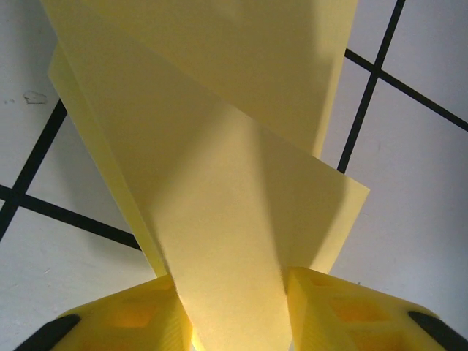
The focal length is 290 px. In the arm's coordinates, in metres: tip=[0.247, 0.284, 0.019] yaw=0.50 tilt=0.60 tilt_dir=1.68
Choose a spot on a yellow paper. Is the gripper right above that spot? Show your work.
Yellow paper: pixel (236, 205)
Where the gripper would land: (240, 285)
Error right in the image ≈ -0.002 m
Error up in the image ≈ 0.026 m
Image right, in the arm's axes = (cos(yaw), sin(yaw)) = (cos(0.50), sin(0.50)) = (0.878, 0.479)
Image up, in the arm's axes = (-sin(yaw), cos(yaw)) = (-0.479, 0.878)
Move = error right * image right + error up * image up = -0.002 * (0.878, 0.479) + 0.026 * (-0.479, 0.878) = (-0.014, 0.022) m
Target = tip + move = (0.247, 0.284) + (-0.014, 0.022) = (0.233, 0.306) m
Length of the move = sqrt((-0.014)^2 + 0.022^2) = 0.026 m
Lined up (within 0.02 m)? 0.026 >= 0.02, so no
